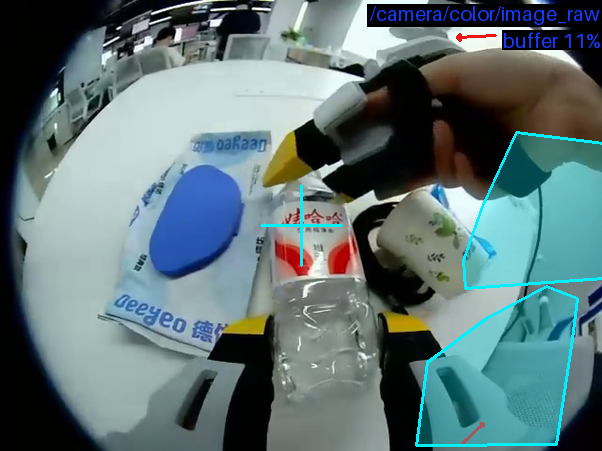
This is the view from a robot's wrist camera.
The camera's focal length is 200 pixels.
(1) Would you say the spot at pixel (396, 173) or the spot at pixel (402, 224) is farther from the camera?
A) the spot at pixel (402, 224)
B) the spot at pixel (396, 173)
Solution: A
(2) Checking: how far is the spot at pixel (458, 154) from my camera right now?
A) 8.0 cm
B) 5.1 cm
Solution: A
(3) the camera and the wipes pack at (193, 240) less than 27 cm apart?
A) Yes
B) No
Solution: A
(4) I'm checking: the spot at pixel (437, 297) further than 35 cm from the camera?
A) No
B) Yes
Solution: A
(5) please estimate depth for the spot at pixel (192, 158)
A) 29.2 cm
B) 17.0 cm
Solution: B
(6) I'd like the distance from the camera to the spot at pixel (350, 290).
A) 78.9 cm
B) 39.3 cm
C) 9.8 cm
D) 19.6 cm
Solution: C
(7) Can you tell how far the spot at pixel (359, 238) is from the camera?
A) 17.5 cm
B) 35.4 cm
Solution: A
